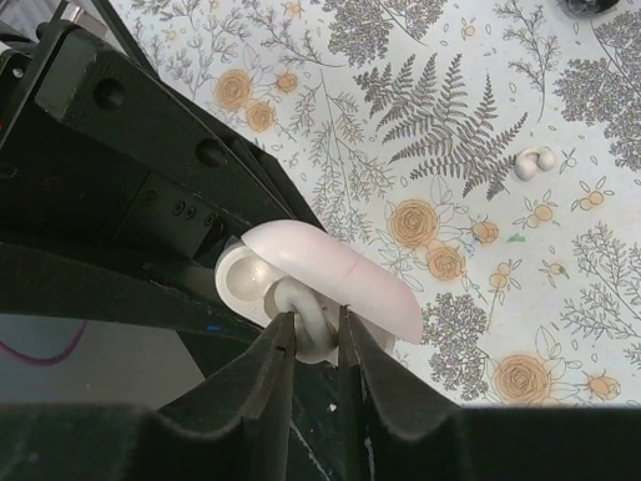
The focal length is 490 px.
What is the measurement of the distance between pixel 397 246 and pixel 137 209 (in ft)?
0.886

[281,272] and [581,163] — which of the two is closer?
[281,272]

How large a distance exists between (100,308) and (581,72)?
368mm

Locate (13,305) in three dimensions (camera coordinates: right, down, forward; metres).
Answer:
(-0.082, 0.017, 0.129)

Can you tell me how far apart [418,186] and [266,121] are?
0.155 m

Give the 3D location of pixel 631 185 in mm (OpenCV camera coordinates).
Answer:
(222, -40, 348)

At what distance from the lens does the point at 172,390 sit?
1.581 ft

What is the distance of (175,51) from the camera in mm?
497

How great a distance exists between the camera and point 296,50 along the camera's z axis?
44.9 cm

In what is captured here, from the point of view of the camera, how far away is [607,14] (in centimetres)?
35.9

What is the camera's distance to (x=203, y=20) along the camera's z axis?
486mm

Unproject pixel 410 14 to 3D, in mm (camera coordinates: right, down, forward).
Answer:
(75, -188, 412)

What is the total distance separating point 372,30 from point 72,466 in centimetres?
44.2

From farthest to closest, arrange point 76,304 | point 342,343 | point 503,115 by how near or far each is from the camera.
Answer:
point 503,115, point 76,304, point 342,343

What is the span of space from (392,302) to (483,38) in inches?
12.59

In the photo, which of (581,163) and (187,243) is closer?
(187,243)

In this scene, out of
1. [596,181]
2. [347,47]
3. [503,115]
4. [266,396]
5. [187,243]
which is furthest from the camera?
[347,47]

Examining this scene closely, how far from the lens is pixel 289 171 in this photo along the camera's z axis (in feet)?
1.460

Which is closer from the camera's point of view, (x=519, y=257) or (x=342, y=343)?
(x=342, y=343)

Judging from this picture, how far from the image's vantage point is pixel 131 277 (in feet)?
0.482

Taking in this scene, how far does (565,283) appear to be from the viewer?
1.182ft

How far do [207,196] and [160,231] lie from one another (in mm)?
44

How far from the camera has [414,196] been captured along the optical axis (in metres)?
0.404
